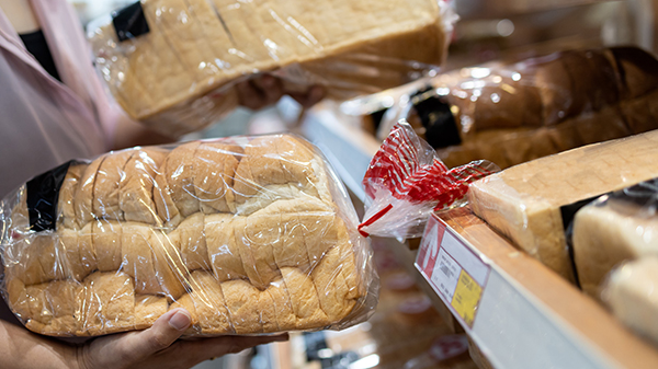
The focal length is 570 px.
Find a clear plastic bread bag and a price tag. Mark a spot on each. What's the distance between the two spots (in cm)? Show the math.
Clear plastic bread bag: pixel (189, 242), depth: about 41.6 cm
Price tag: pixel (452, 269), depth: about 34.0 cm
Difference across the image: about 17.0 cm
Depth difference = 41.6 - 34.0 = 7.6 cm
Straight-line distance = sqrt(difference across the image^2 + depth difference^2) = sqrt(17.0^2 + 7.6^2) = 18.6 cm
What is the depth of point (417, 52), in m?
0.586
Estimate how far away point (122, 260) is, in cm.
42.4
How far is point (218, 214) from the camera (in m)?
0.420
